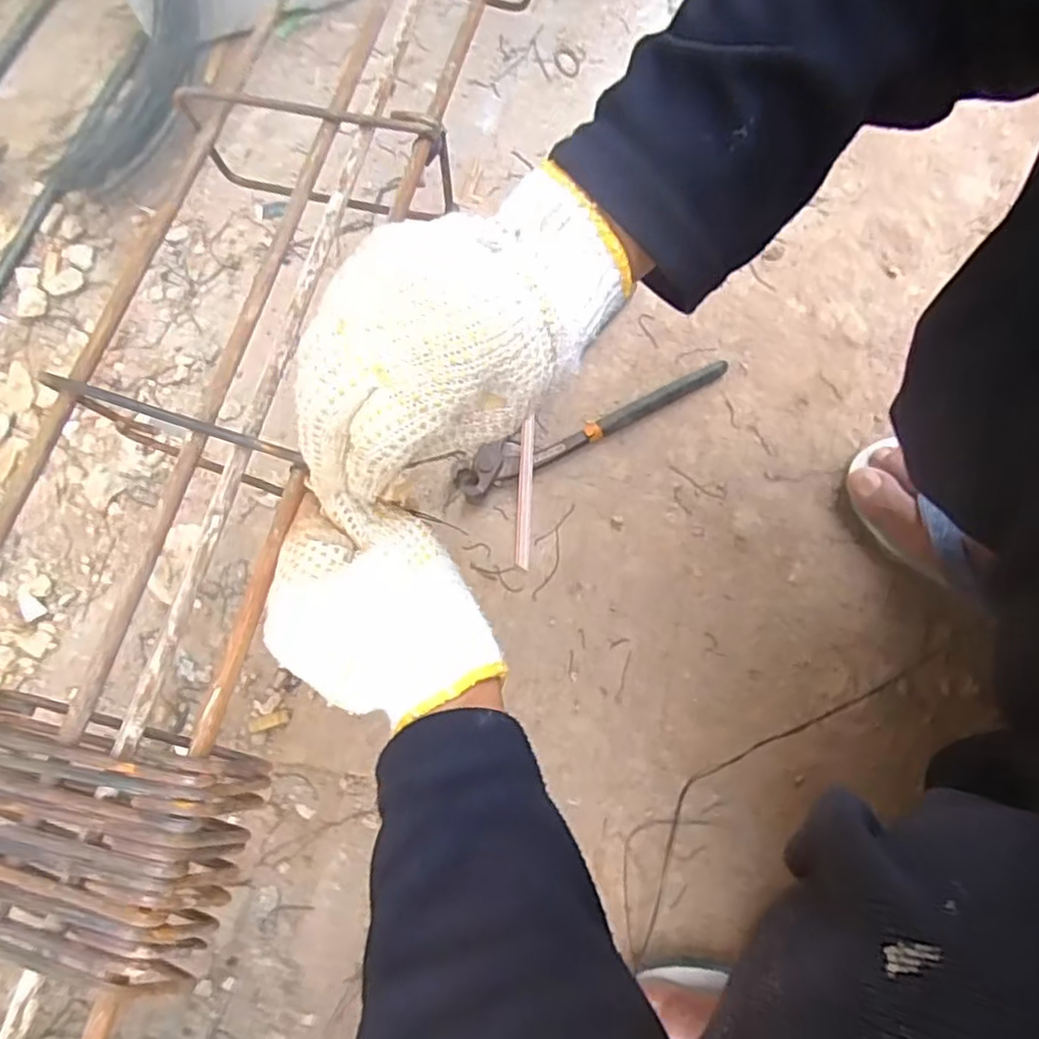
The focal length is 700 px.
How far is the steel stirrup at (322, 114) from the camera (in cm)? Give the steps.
Opposite edges: (175, 105), (446, 139)
Physical size ~ 15.2 cm
Size in the image = sqrt((446 - 175)**2 + (139 - 105)**2) = 273 px
Distance = focal length * physical size / size in the image = 700 * 15.2 / 273 = 39.0 cm
